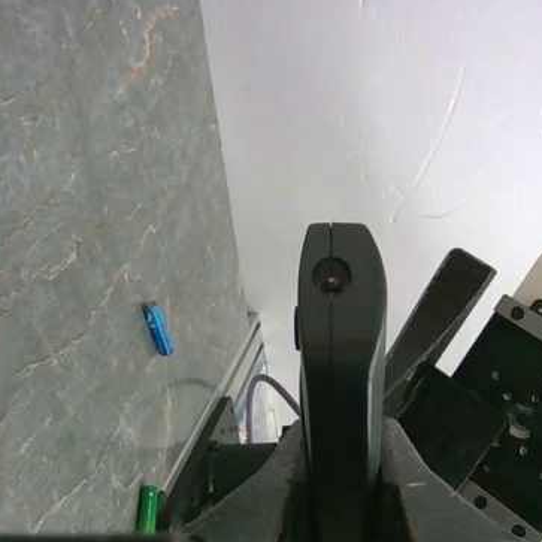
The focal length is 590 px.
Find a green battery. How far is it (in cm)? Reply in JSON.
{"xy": [148, 503], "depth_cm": 38.3}
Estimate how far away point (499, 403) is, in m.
0.263
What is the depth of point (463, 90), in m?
0.651
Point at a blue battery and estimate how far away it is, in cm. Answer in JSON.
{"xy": [153, 312], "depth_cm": 41.0}
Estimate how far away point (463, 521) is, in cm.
8.6
